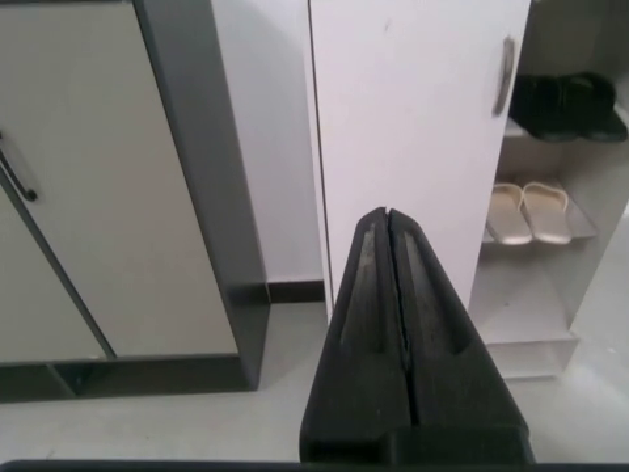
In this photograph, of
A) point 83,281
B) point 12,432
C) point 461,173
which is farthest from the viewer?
point 12,432

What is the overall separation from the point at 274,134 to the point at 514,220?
458 mm

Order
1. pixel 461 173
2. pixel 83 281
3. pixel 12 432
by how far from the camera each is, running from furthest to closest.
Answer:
pixel 12 432 → pixel 83 281 → pixel 461 173

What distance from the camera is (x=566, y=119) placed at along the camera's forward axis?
57.2 cm

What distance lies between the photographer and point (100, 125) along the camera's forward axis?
21.53 inches

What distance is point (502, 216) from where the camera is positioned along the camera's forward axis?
2.408 ft

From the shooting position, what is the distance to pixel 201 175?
61.5cm

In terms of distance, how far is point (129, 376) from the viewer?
0.908 metres

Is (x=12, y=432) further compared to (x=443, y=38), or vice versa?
(x=12, y=432)

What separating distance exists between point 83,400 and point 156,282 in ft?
1.390

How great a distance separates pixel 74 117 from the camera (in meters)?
0.544

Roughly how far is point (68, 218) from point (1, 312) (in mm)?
271

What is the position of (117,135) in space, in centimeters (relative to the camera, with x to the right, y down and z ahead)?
(-23.9, -12.2, 55.3)

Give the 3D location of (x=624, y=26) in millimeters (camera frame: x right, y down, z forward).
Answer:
(453, -306, 602)

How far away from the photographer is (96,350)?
82.0cm

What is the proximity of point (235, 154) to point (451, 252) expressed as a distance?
1.366ft

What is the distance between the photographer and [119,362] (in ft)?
2.995

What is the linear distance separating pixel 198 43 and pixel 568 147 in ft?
2.157

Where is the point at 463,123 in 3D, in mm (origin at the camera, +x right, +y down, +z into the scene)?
(183, -138, 525)

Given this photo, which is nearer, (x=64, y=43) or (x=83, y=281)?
(x=64, y=43)

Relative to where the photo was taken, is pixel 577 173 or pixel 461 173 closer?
pixel 461 173

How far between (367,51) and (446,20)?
8.9 centimetres

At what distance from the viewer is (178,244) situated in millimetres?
654
